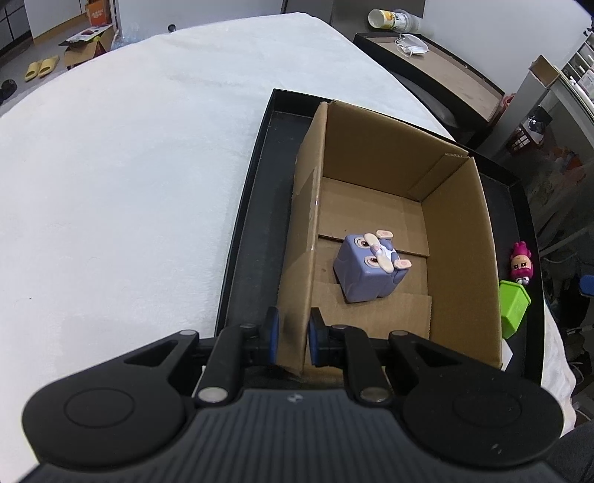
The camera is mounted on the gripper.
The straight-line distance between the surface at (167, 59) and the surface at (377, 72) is thirty-five centimetres.
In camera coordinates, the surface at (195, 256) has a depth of twenty-three centimetres.
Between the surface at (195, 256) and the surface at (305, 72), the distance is thirty-two centimetres.
